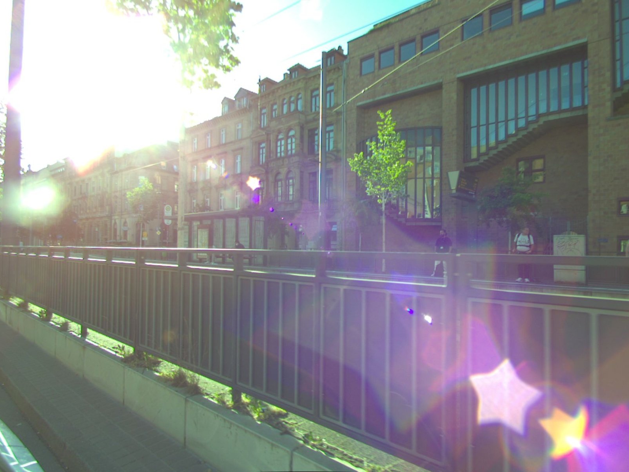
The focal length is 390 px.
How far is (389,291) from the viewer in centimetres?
1142

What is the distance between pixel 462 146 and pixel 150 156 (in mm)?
50082

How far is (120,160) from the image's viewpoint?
64.7 m

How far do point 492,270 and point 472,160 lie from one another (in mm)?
16581

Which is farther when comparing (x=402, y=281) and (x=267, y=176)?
(x=267, y=176)

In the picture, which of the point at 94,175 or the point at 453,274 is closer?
the point at 453,274

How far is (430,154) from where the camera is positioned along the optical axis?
32.3m

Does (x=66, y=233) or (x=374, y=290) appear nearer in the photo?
(x=374, y=290)

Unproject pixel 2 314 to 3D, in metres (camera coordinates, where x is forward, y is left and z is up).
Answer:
(6.80, 5.48, -1.35)

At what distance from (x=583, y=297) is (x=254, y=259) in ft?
45.8

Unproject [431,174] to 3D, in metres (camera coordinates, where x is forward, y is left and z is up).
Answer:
(29.57, -8.76, 4.45)

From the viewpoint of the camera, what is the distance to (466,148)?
2778 centimetres

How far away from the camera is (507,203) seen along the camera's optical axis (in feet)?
69.9

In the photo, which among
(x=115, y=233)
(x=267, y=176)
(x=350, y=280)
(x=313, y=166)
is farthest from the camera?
(x=115, y=233)

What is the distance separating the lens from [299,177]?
3530 centimetres

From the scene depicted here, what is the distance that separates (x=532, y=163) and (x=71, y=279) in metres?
29.3

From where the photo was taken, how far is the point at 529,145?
27281 millimetres

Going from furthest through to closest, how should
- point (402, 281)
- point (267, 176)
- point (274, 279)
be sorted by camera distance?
point (267, 176), point (274, 279), point (402, 281)

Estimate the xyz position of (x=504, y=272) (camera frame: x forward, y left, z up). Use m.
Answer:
(12.95, -6.20, -1.16)

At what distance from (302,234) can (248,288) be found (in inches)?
945

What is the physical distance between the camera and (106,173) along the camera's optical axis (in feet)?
222

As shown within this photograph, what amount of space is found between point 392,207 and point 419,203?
8.32ft

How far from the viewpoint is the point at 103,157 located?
68.4 meters
